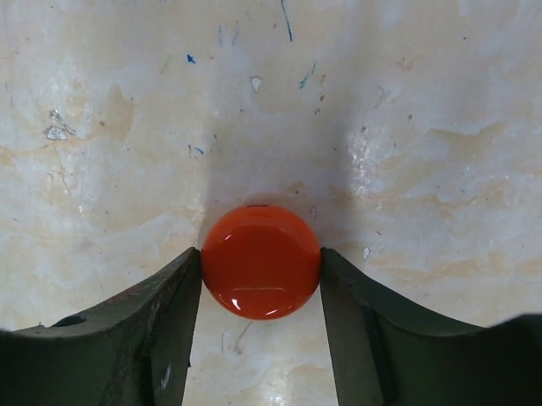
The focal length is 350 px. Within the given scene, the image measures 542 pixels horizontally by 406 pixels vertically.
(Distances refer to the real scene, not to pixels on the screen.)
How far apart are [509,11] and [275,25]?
3.24 inches

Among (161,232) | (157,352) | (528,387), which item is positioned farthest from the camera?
(161,232)

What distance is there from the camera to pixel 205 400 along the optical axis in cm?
17.9

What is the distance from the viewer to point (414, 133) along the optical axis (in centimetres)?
13.5

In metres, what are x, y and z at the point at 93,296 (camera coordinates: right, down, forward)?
(-0.084, 0.045, 0.163)

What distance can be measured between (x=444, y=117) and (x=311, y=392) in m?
0.145

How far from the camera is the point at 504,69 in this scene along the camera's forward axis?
12.7 cm

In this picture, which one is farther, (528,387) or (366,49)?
(366,49)

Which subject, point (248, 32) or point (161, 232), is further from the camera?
point (161, 232)

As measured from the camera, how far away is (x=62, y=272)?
0.159 meters

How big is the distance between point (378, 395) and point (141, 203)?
0.116m

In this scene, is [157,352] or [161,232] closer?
[157,352]

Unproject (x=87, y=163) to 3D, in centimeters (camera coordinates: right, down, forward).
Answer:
(-7.6, -1.6, 14.3)

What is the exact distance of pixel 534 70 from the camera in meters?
0.126

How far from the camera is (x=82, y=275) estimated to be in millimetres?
159

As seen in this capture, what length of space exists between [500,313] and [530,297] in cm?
1.4

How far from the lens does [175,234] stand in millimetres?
151

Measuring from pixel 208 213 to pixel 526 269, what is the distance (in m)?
0.142

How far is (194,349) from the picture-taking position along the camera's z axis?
0.170m

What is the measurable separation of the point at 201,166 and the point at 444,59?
0.101 meters

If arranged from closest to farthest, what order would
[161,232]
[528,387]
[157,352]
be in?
1. [528,387]
2. [157,352]
3. [161,232]

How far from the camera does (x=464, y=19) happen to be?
12.2 cm

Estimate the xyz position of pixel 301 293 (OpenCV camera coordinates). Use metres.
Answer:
(0.012, 0.035, 0.134)
